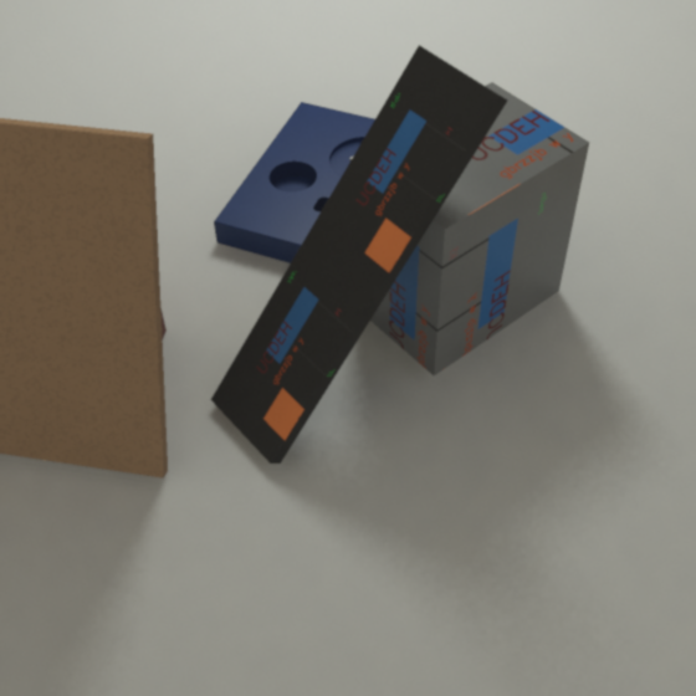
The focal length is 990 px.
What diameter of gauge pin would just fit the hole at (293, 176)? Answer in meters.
0.03
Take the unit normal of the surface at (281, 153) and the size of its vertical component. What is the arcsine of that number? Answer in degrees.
90
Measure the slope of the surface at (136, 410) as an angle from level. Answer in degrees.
69
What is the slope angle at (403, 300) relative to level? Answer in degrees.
90
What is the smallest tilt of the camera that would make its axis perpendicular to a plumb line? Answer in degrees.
49
